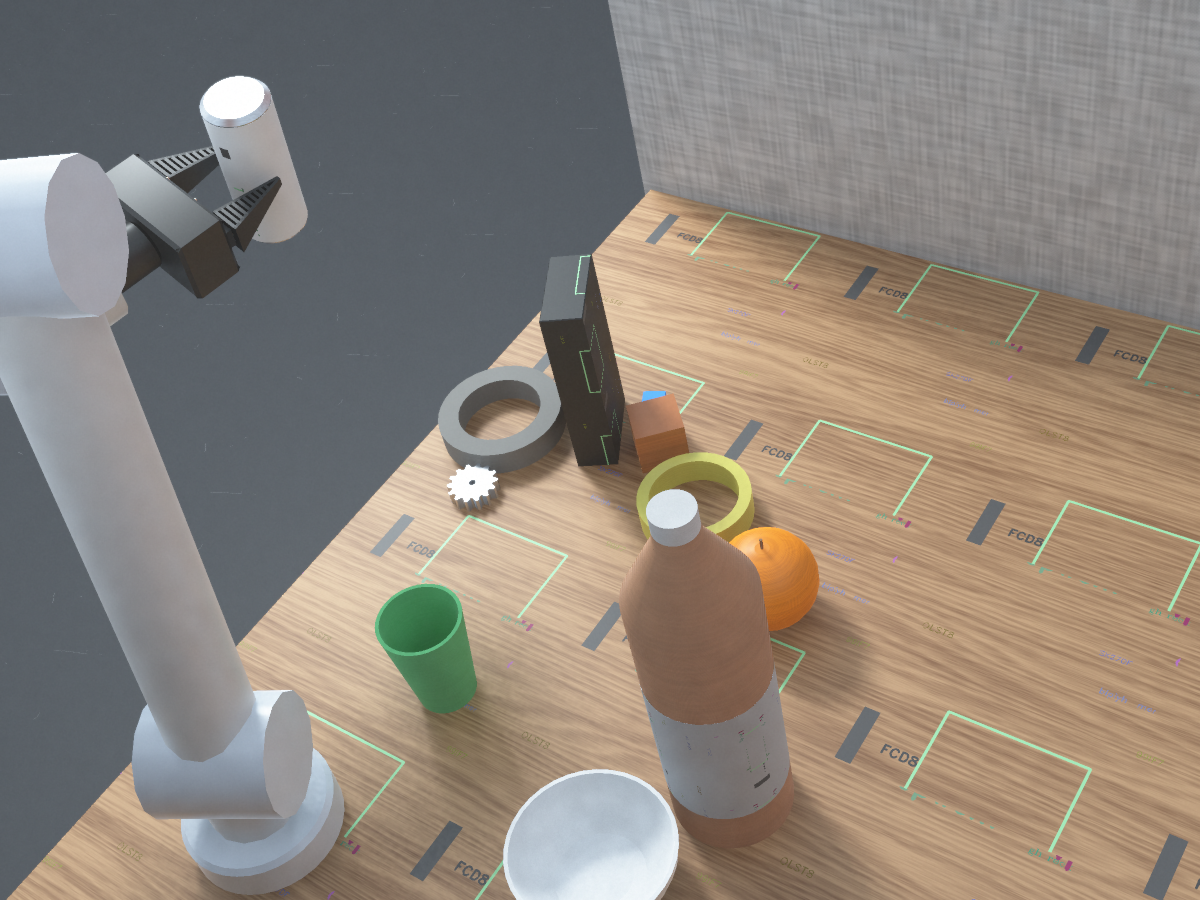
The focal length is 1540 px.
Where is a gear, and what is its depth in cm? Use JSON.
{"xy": [473, 487], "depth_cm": 134.4}
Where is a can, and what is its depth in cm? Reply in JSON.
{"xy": [254, 152], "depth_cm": 114.6}
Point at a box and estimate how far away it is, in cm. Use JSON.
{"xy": [583, 359], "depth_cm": 126.0}
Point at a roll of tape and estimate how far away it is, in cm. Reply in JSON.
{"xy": [492, 391], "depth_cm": 142.4}
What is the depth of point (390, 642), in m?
1.169
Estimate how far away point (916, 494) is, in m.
1.266
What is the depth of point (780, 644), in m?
1.187
